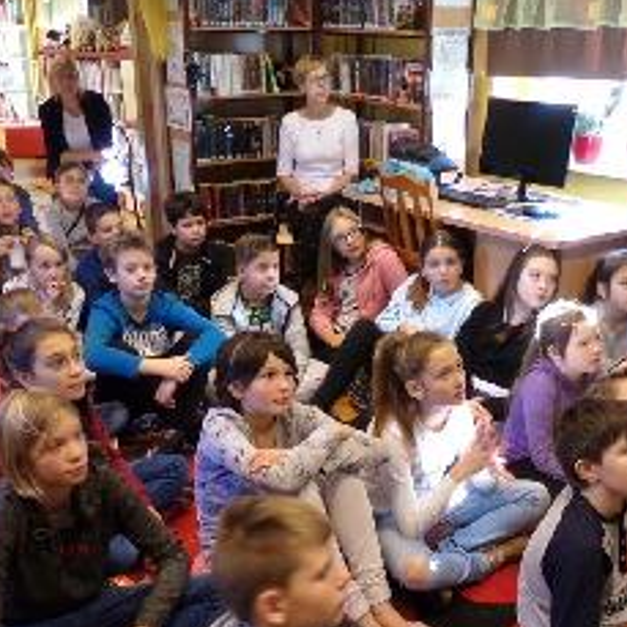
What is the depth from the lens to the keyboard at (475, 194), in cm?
457.4
